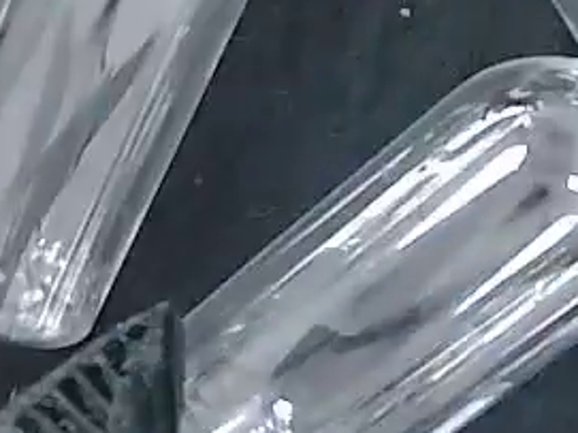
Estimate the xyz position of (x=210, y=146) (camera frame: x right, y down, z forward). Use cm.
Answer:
(-1.5, -1.3, 18.3)

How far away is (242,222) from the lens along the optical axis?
182mm

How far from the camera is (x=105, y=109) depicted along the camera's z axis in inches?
6.72

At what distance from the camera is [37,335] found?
17.1 centimetres

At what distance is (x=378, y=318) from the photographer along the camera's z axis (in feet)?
0.506

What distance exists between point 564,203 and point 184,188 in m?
0.073

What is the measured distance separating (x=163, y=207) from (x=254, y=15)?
4.1 cm

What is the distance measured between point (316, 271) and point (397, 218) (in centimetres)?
1.6

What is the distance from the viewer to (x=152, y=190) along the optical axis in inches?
7.26

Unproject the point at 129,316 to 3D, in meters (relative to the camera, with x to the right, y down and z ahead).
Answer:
(-0.031, 0.020, 0.190)

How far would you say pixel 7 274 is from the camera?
169 mm

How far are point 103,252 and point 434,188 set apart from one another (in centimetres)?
6.4

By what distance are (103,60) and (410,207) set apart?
5.9 centimetres

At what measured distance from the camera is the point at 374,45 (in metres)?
0.174

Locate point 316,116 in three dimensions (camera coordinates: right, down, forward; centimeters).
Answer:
(0.5, -1.8, 17.7)

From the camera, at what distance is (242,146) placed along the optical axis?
0.181 metres

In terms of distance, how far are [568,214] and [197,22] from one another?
0.238ft

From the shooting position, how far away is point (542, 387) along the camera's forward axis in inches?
6.65
